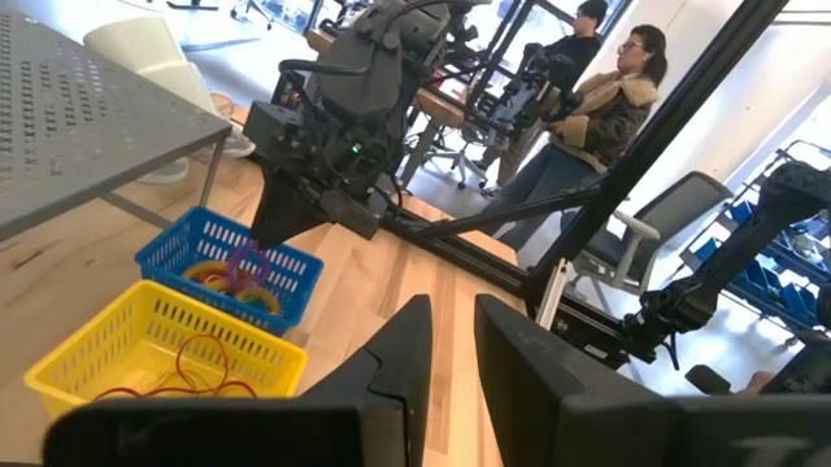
The yellow basket at (120, 352): lateral and vertical shift needed to align the TCP? -> 25.2 centimetres left and 14.7 centimetres down
To grab the blue basket at (205, 238), do I steer left or right? -> Left
How far should the end effector advance along its axis to be level with the yellow basket at (120, 352)? -> ~18.8 centimetres
